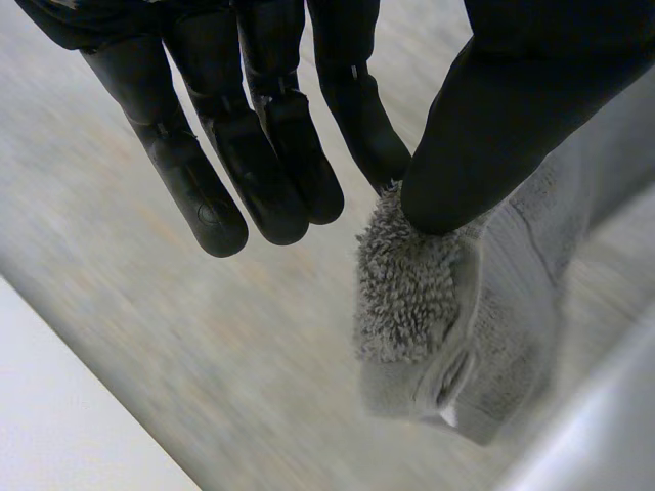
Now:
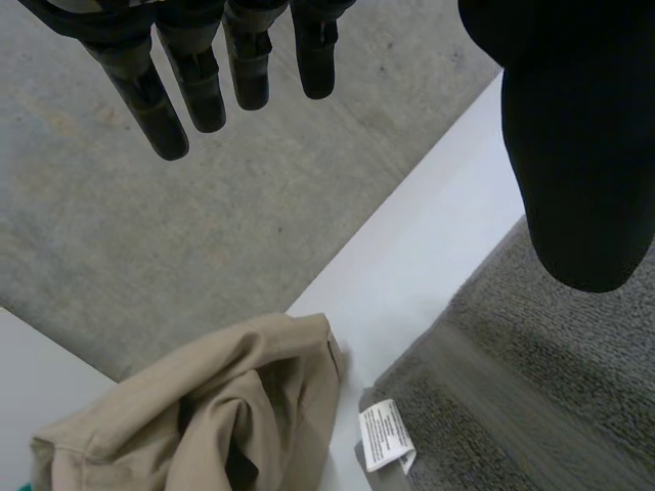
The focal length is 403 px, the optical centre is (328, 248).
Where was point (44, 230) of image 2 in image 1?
[227, 383]
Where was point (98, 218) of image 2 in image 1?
[280, 370]
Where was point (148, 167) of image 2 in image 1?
[333, 314]
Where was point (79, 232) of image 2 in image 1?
[260, 386]
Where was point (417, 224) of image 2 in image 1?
out of view
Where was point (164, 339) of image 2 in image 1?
out of view
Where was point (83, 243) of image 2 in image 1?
[263, 398]
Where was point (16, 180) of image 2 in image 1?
[208, 331]
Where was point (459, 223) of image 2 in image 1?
out of view
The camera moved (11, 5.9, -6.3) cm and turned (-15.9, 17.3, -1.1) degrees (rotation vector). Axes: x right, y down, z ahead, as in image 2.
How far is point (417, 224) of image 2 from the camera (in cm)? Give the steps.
Match in image 1: out of view, so can't triangulate
Depth ≈ 50.6 cm
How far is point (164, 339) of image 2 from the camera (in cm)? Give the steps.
Match in image 1: out of view, so can't triangulate
Depth ≈ 65.7 cm
